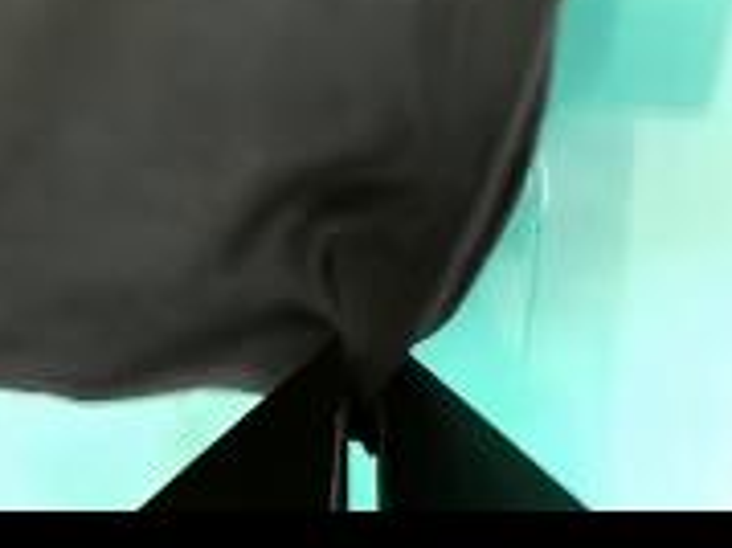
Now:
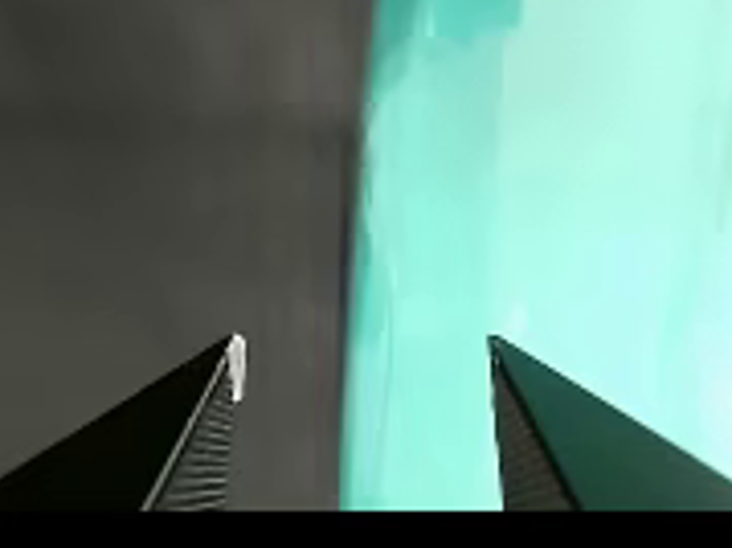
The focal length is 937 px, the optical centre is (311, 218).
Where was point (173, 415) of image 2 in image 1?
on the gripper
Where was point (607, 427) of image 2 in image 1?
on the gripper
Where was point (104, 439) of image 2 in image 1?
on the gripper
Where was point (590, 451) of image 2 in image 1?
on the gripper
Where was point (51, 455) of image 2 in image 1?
on the gripper
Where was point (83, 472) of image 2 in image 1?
on the gripper
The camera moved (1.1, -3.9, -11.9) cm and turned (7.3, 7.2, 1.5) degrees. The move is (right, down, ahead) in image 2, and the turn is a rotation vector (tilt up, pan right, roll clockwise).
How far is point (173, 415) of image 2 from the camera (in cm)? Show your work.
In image 1: it moves with the camera, so can't triangulate
Estimated depth ≈ 12.9 cm
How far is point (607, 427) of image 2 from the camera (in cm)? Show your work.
In image 1: it moves with the camera, so can't triangulate
Estimated depth ≈ 13.1 cm
